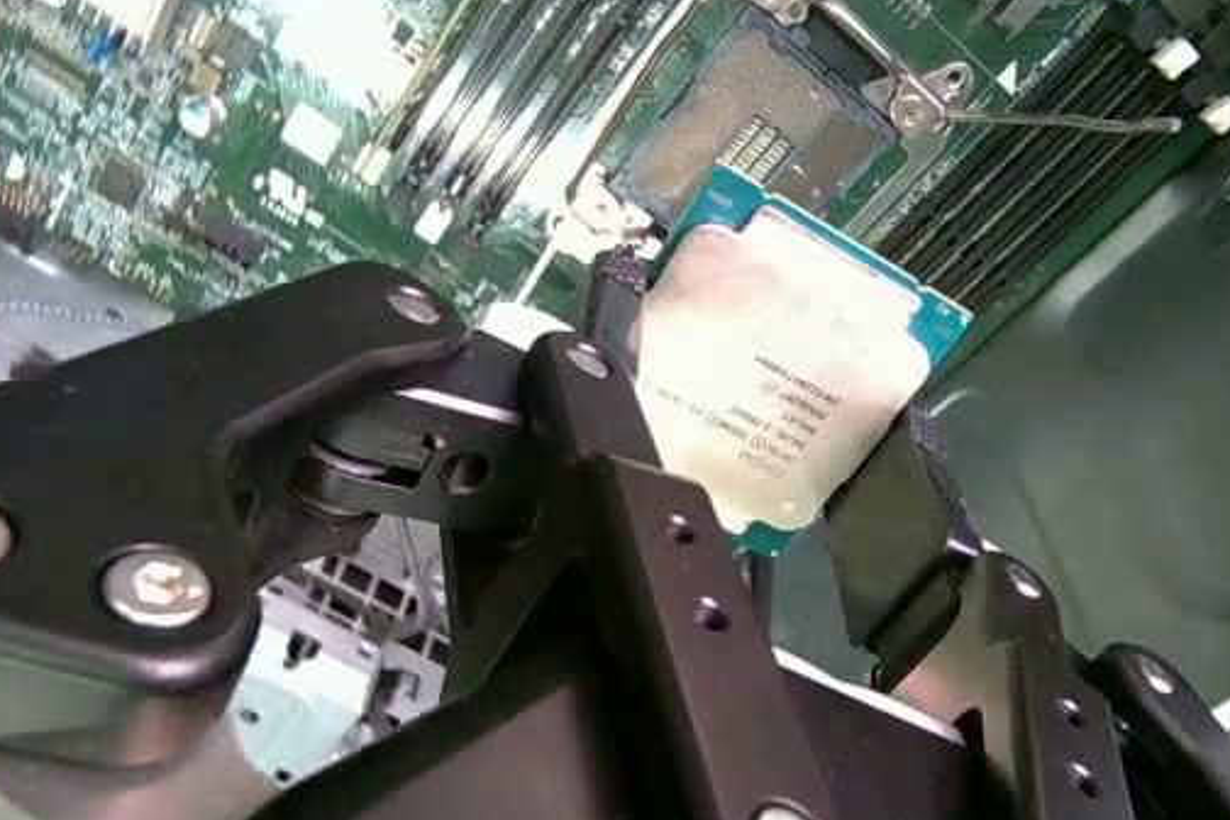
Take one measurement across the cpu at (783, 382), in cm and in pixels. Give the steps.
Actual size ≈ 4.2 cm
Endpoints: (644, 297), (877, 440)
Apparent size = √((877 - 644)² + (440 - 297)²) = 273 px
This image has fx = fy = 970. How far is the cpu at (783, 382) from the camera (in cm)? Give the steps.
Depth = focal length × actual size / apparent size = 970 × 4.2 / 273 = 14.9 cm
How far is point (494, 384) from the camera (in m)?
0.114
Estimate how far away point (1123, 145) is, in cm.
25.0
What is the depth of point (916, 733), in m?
0.095
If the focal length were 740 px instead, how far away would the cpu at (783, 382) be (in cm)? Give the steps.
Depth = focal length × actual size / apparent size = 740 × 4.2 / 273 = 11.4 cm
